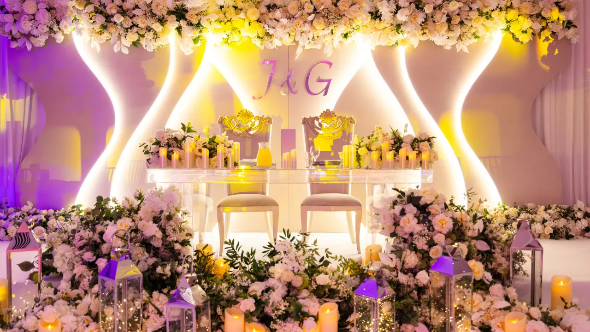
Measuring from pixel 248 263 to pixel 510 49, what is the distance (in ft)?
12.1

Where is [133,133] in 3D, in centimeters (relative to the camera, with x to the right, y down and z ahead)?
(-165, -34, 461)

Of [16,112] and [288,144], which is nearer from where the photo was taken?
[288,144]

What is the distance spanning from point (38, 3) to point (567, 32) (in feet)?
16.1

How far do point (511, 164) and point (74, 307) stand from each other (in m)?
4.06

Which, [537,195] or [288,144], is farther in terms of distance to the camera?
[537,195]

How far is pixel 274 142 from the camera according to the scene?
4719 millimetres

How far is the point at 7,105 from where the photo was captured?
440 centimetres

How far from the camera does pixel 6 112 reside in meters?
4.40

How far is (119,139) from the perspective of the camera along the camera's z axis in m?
4.60

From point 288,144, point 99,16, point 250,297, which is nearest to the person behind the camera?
point 250,297

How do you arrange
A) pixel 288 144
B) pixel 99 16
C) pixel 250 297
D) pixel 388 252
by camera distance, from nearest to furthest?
pixel 250 297 < pixel 388 252 < pixel 288 144 < pixel 99 16

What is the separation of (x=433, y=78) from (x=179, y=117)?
2.64m

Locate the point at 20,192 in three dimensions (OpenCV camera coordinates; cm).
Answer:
(-272, 26, 445)

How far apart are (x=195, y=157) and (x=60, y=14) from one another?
2302 millimetres

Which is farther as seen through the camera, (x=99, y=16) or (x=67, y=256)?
(x=99, y=16)

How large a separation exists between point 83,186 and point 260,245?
2.02 metres

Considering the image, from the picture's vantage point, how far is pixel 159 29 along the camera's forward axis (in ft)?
13.8

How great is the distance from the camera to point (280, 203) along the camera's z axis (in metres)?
4.76

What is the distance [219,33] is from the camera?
4469 mm

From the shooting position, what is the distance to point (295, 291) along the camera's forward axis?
183 centimetres

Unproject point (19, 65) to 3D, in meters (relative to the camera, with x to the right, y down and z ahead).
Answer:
(-2.71, -0.99, 4.43)

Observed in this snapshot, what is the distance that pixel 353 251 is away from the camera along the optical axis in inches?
142
